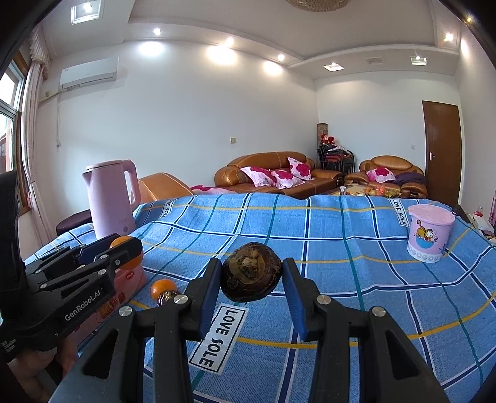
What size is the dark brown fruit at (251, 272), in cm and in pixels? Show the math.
Real size ≈ 4.1 cm
Endpoints: (227, 297), (273, 251)
Size in pixels = √((273 − 227)² + (297 − 251)²) = 65 px
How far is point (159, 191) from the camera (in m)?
1.188
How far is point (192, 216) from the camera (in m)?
0.465
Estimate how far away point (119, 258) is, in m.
0.129
